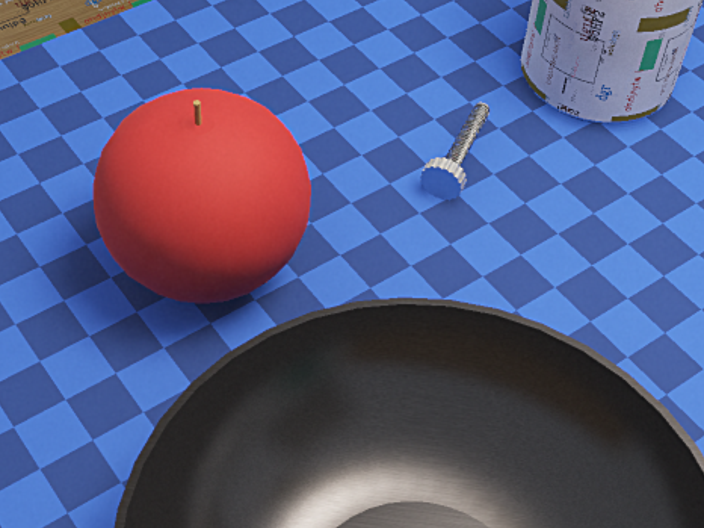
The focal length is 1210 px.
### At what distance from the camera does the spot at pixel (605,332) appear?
485 millimeters

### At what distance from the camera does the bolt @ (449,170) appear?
513 millimeters

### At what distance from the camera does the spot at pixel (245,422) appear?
418 millimeters

